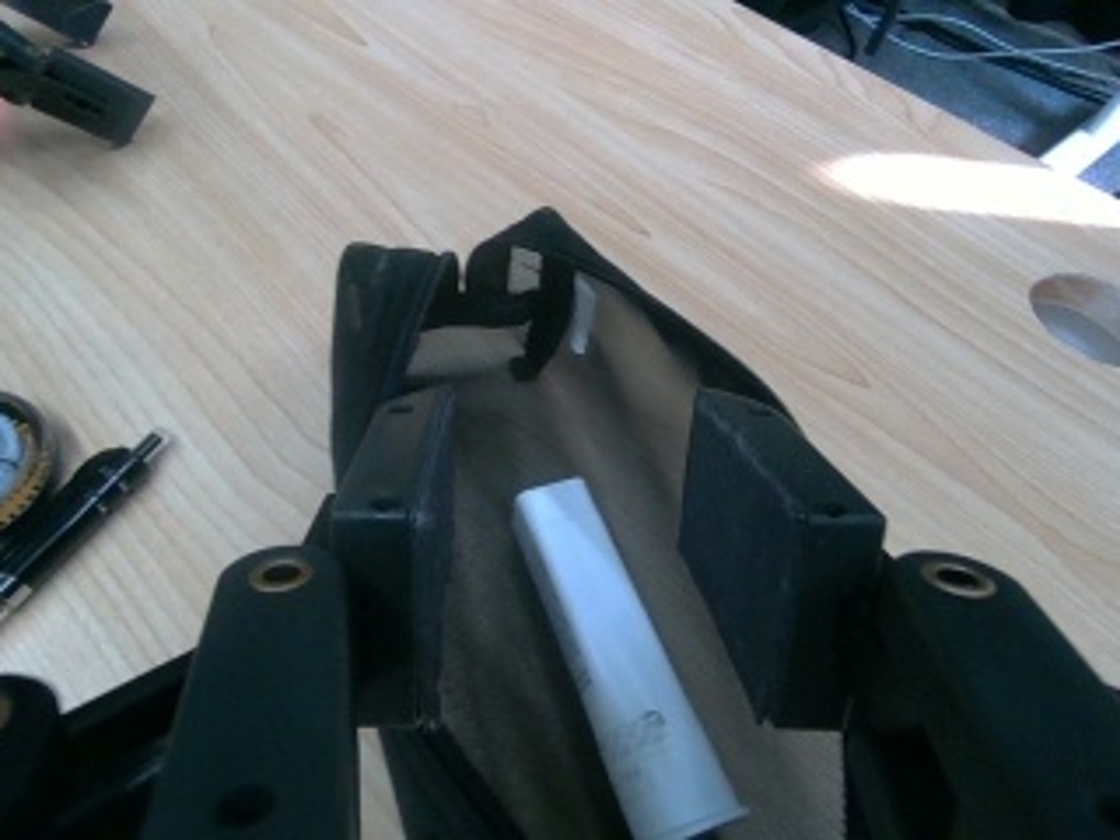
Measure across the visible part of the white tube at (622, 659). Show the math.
Physical size ≈ 2.2 cm
Edges: (576, 682), (660, 641)
Apparent size = √((660 - 576)² + (682 - 641)²) = 93 px
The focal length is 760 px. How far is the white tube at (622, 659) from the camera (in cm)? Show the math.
Depth = focal length · physical size / apparent size = 760 · 2.2 / 93 = 18.0 cm
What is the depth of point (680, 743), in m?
0.159
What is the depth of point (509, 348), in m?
0.256
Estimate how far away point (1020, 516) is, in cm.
23.3
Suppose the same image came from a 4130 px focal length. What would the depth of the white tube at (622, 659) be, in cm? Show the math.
Depth = focal length · physical size / apparent size = 4130 · 2.2 / 93 = 97.7 cm
